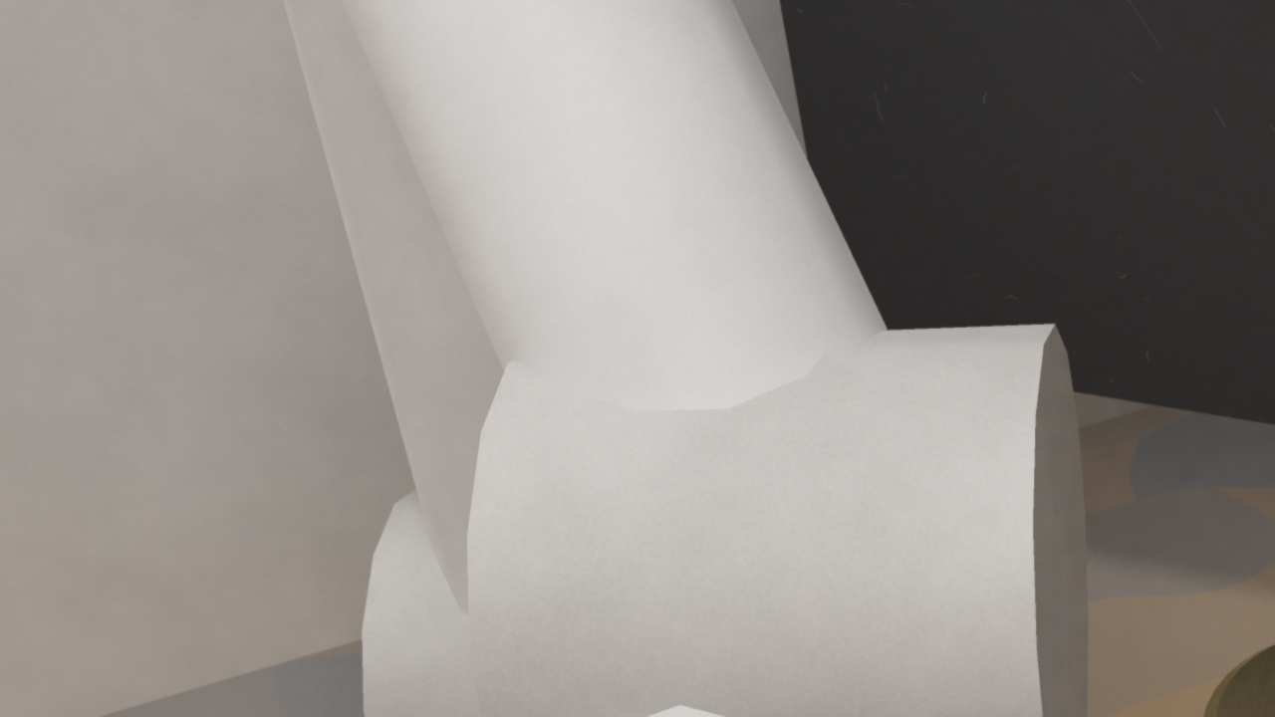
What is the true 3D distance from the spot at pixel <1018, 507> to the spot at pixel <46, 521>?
18.5 inches
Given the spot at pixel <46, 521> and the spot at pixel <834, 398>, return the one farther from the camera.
The spot at pixel <46, 521>
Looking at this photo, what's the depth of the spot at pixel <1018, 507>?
18.5 inches
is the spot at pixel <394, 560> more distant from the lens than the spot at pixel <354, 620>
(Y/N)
N
